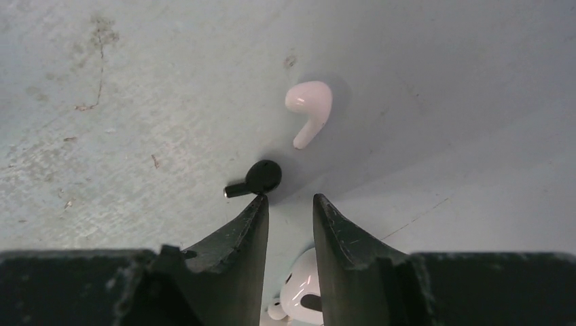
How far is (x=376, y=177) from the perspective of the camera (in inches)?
5.82

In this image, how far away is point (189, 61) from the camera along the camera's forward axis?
115mm

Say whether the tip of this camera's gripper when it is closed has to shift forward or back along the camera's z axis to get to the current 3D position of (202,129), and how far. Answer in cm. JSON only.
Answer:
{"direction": "back", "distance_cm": 1.9}

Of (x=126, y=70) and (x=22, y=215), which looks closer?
(x=126, y=70)

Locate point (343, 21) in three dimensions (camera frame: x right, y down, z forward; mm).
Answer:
(20, -54, 110)

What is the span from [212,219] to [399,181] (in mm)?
100

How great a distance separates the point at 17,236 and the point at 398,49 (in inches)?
8.43

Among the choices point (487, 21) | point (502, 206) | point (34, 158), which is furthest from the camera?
point (502, 206)

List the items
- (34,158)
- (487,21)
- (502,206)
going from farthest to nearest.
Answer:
(502,206) → (34,158) → (487,21)

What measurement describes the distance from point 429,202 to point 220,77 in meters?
0.12

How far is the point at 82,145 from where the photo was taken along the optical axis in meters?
0.13

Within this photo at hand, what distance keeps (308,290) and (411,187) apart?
0.08m

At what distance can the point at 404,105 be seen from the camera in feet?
0.42

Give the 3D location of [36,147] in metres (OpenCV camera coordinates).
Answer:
(-0.115, -0.007, 0.131)

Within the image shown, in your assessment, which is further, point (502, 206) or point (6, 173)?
point (502, 206)

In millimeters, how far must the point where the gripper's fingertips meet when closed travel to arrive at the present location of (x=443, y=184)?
81

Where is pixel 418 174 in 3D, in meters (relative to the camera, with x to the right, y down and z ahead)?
(0.065, 0.005, 0.148)

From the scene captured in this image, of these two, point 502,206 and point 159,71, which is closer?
point 159,71

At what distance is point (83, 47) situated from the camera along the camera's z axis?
111 mm

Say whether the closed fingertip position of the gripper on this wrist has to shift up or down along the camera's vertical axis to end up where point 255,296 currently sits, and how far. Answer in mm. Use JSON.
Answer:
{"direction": "down", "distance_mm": 26}

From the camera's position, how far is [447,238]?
0.566 ft

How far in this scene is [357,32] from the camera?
0.11m

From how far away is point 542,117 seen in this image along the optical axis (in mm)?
135

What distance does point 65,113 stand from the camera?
12.4cm

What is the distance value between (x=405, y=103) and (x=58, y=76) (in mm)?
145

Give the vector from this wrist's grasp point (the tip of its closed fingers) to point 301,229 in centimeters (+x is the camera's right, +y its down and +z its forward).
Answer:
(0.7, 1.9, 1.4)

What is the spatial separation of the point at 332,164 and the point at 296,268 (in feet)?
0.22
